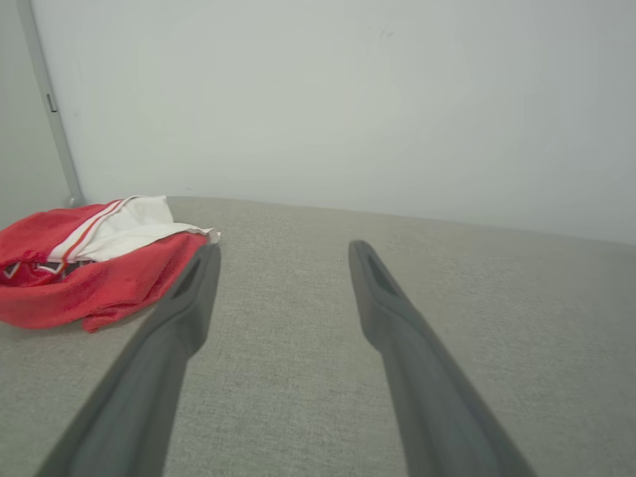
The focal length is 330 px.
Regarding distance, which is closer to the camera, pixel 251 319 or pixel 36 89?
pixel 251 319

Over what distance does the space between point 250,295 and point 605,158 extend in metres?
0.699

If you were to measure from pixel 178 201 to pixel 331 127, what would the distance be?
1.019 ft

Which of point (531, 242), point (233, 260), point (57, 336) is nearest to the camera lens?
point (57, 336)

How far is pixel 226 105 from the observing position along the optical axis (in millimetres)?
608

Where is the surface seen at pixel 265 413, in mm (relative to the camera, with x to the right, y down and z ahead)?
(-34, 113, 211)

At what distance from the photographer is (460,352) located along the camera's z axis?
0.862ft

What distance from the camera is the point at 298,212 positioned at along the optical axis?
0.476 metres

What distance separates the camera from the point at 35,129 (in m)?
0.591

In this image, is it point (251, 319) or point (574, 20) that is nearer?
point (251, 319)

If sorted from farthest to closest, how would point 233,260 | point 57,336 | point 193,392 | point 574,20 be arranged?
point 574,20, point 233,260, point 57,336, point 193,392

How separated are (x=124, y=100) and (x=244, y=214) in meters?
0.411

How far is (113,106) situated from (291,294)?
60.1 cm

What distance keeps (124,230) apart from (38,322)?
0.105 metres

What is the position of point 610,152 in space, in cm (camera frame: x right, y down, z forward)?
(53.7, -15.8, 59.8)

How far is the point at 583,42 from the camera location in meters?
0.521

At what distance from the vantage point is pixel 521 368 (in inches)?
9.98

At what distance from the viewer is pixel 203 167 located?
0.676 metres

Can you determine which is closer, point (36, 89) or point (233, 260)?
point (233, 260)

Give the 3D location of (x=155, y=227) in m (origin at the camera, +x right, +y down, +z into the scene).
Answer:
(-0.163, -0.011, 0.316)

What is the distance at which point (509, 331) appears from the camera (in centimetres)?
28.6

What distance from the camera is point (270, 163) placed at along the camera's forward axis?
0.657m

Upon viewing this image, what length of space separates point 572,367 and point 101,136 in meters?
0.840
